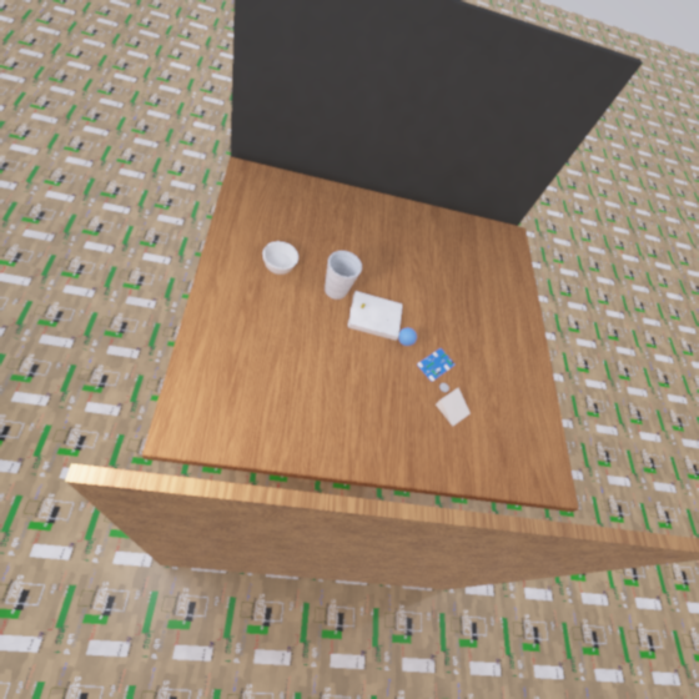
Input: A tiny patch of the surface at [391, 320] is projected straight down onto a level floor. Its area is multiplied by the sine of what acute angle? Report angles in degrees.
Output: 90
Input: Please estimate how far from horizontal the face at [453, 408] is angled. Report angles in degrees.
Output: 25
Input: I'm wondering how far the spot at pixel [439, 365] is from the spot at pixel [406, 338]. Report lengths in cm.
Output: 10.9
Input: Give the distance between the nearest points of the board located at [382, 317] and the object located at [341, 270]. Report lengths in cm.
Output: 1.7
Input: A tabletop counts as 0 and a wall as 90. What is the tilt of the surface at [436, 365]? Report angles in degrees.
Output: 0
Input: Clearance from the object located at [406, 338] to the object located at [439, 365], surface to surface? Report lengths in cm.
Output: 4.5
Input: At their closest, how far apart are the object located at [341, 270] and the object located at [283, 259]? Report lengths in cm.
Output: 8.1
